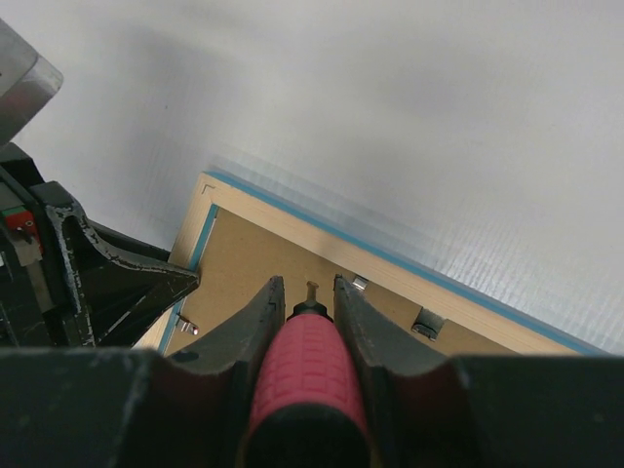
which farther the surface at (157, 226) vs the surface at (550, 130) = The surface at (157, 226).
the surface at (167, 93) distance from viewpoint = 252 mm.
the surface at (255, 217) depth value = 227 mm.
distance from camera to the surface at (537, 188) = 207 mm.
